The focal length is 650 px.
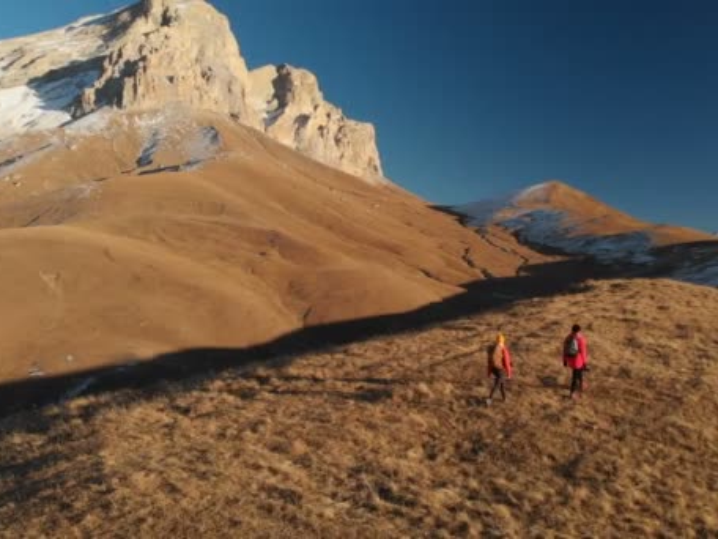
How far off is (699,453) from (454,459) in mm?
6936

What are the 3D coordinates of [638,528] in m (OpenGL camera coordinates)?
(6.42, -5.95, -14.72)

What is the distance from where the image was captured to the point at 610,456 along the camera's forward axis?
1796 centimetres

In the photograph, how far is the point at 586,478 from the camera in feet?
55.6

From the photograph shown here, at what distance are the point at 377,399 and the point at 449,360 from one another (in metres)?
4.96

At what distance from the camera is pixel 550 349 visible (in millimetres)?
27602

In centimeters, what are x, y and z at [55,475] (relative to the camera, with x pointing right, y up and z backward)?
(-812, -552, -1802)

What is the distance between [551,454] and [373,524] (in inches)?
245

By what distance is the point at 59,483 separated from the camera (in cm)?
1731

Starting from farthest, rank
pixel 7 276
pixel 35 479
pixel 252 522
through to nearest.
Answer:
pixel 7 276, pixel 35 479, pixel 252 522

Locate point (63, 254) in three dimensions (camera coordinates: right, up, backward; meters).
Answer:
(-30.65, 1.54, -69.78)

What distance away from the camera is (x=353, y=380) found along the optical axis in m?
25.4

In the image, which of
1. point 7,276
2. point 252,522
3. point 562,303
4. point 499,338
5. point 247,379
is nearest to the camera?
point 252,522

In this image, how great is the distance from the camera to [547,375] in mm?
24202

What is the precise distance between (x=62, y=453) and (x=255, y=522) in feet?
26.9

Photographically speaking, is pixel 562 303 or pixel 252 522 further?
pixel 562 303

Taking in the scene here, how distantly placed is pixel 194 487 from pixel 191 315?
5104cm

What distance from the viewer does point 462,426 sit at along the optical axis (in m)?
20.3

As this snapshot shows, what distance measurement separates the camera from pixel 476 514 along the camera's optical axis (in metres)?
15.4

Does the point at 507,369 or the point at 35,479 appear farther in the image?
the point at 507,369

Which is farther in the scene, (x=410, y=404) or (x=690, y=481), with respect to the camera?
(x=410, y=404)

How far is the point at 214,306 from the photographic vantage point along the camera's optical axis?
69.6 metres

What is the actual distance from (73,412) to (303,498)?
41.8 feet
